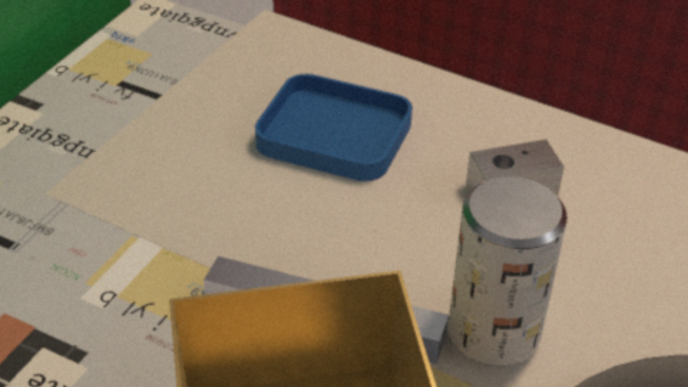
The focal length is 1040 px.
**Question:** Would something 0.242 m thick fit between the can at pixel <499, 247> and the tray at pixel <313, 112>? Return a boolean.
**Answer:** false

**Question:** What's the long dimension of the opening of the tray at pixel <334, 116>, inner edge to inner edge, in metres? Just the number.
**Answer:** 0.110

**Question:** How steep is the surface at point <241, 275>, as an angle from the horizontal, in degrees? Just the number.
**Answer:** 0

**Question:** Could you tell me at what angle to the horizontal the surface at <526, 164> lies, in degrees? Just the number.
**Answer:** 1

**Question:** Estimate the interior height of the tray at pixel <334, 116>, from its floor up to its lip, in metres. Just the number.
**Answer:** 0.016

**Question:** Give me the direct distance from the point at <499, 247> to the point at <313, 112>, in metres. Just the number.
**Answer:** 0.326

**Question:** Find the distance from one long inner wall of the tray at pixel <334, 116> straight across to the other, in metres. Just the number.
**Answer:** 0.093

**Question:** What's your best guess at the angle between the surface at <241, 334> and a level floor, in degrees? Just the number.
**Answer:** 90

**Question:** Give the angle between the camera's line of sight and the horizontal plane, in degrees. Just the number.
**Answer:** 42

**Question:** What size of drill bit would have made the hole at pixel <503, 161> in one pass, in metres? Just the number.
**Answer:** 0.018

